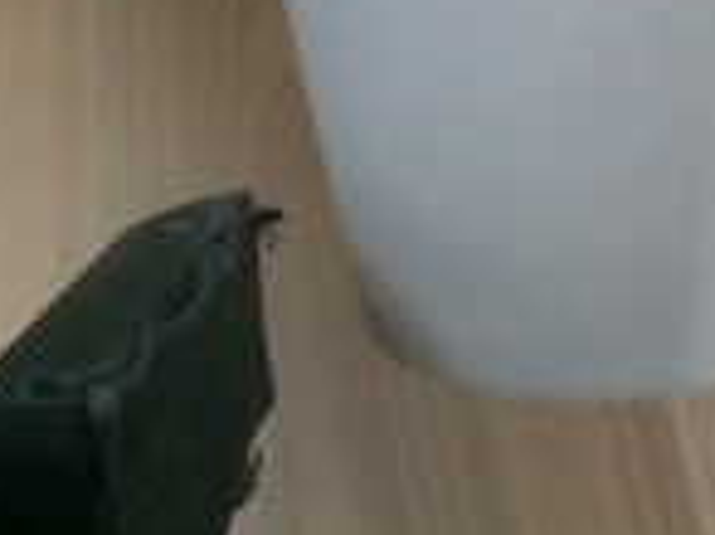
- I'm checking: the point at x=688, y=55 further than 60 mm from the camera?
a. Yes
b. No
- a
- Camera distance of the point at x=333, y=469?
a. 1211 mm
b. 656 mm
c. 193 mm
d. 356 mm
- c
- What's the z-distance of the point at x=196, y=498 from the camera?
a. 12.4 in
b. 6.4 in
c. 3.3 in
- c
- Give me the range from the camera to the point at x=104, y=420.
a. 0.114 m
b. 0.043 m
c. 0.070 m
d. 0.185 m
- c
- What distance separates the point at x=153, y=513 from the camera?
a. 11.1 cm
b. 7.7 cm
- b
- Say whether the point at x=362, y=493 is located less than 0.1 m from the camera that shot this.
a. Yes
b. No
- b
